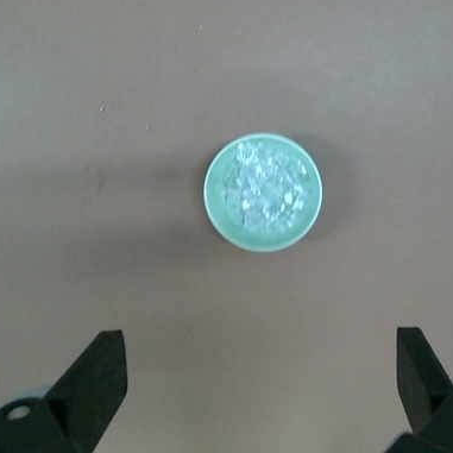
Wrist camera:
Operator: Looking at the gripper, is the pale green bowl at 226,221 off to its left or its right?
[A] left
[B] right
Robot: A
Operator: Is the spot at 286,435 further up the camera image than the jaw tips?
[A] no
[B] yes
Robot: A
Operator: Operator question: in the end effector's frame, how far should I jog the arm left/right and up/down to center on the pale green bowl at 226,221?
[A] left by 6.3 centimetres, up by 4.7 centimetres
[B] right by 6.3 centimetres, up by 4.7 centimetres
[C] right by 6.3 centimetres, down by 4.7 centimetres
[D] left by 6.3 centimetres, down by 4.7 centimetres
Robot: D
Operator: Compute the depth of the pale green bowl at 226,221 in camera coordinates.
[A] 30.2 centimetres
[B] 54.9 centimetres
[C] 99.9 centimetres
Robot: B
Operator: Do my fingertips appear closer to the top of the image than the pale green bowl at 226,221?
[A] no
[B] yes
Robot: A
